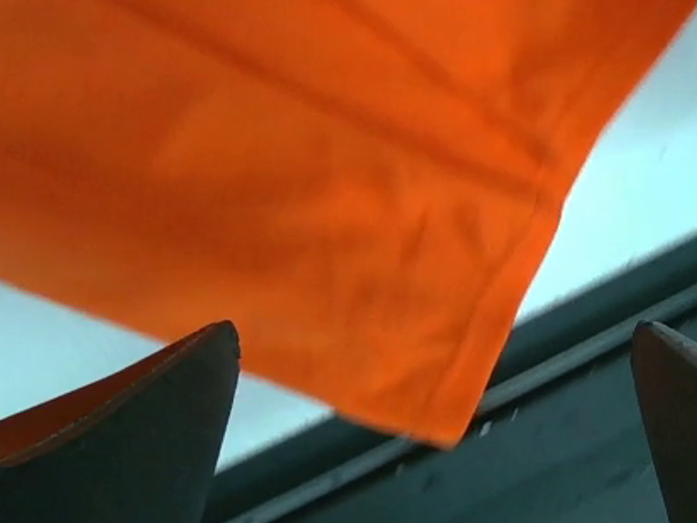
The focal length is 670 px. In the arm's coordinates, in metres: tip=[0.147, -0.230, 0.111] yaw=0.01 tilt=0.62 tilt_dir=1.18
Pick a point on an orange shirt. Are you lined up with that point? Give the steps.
Orange shirt: pixel (285, 97)
Spot straight below the gripper: (365, 226)
Gap right in the picture ≈ -0.025 m
Gap up in the picture ≈ 0.045 m
Picture right, in the arm's axes = (cos(yaw), sin(yaw)) = (cos(0.01), sin(0.01)) = (1.000, 0.010)
Picture up, in the arm's axes = (-sin(yaw), cos(yaw)) = (-0.010, 1.000)
Move = gap right · picture right + gap up · picture up = -0.025 · (1.000, 0.010) + 0.045 · (-0.010, 1.000) = (-0.025, 0.045) m
New position = tip + move = (0.147, -0.230) + (-0.025, 0.045) = (0.122, -0.185) m
Length of the move = √((-0.025)² + 0.045²) = 0.051 m
Lined up (within 0.02 m)? 0.051 ≥ 0.02, so no
